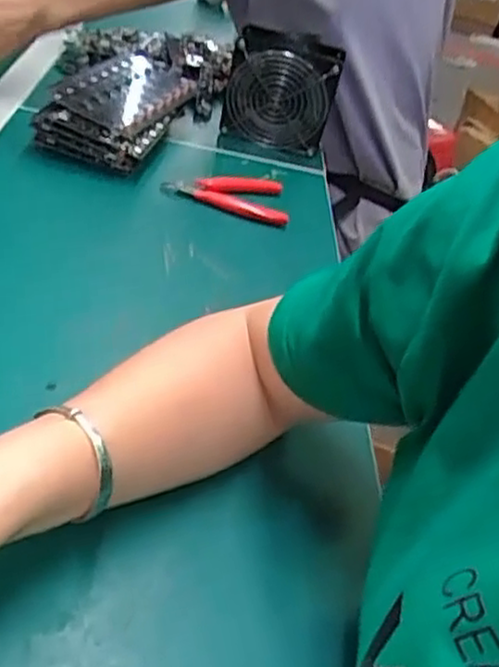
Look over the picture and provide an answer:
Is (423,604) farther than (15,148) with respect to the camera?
No

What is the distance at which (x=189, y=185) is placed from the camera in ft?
2.31

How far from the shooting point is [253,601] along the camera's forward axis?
0.37m

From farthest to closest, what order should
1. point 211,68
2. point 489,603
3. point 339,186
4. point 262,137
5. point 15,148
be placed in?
point 339,186, point 211,68, point 262,137, point 15,148, point 489,603

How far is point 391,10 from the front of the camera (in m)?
0.98

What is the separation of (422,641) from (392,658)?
14mm

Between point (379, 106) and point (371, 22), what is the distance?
121 mm

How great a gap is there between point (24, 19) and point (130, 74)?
13.0cm

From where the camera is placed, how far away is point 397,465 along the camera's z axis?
338 mm

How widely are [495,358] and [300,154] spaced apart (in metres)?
0.62

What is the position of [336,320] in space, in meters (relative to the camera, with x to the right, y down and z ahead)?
(0.041, -0.006, 0.346)

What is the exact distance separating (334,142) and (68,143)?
1.599ft

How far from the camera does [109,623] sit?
0.35 metres

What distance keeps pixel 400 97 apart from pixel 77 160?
1.841ft

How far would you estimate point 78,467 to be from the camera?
334 mm

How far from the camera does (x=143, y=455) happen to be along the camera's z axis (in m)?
0.38

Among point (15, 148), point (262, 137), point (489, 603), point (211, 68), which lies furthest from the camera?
point (211, 68)

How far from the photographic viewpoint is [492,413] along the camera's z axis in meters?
0.27

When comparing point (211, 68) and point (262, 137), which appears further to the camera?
point (211, 68)

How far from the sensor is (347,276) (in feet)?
1.12

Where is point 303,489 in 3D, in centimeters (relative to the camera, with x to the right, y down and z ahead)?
(3.2, 9.4, 44.5)

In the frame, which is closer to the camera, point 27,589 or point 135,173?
point 27,589

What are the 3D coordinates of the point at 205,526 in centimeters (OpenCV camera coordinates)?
(-2.4, 10.4, 39.5)
